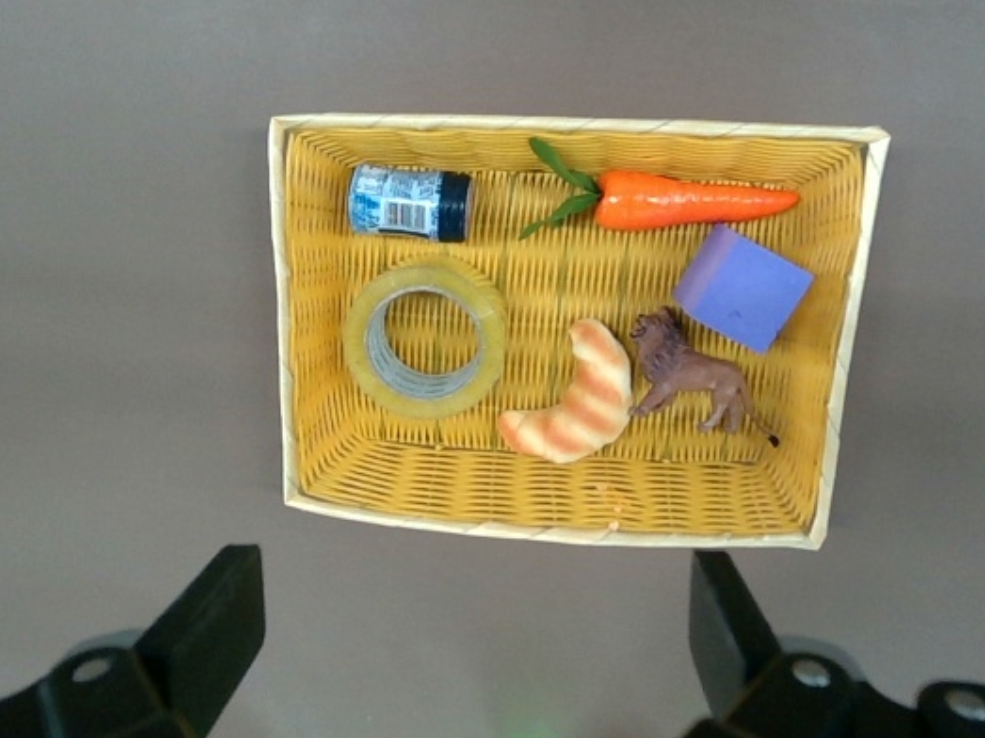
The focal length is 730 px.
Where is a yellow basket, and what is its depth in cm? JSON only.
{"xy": [671, 486], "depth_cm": 54.2}
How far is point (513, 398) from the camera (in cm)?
56.1
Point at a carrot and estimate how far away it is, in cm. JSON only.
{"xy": [629, 200], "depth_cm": 48.7}
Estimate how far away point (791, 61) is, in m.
0.50
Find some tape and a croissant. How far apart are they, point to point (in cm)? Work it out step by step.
Tape: at (407, 392), depth ~ 51.6 cm
Croissant: at (562, 432), depth ~ 53.1 cm
Gap across the image ~ 11.4 cm
Depth gap = 53.1 - 51.6 = 1.5 cm
Straight-line distance = sqrt(gap across the image**2 + depth gap**2) = sqrt(11.4**2 + 1.5**2) = 11.5 cm
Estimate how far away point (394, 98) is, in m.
0.52
